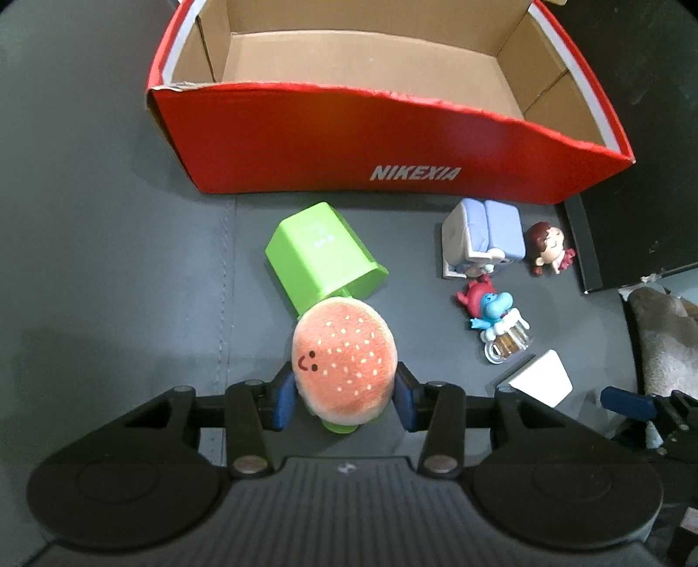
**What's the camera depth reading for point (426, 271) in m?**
0.20 meters

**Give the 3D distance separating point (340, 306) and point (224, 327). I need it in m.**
0.08 meters

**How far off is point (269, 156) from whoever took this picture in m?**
0.14 meters

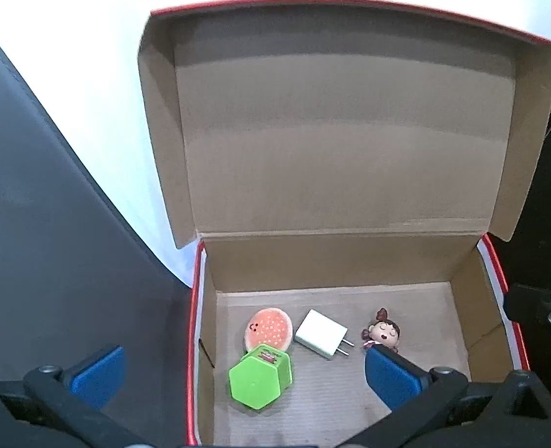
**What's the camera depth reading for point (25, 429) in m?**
0.05 meters

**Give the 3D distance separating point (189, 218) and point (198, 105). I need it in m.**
0.11 meters

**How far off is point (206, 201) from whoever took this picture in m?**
0.33 meters

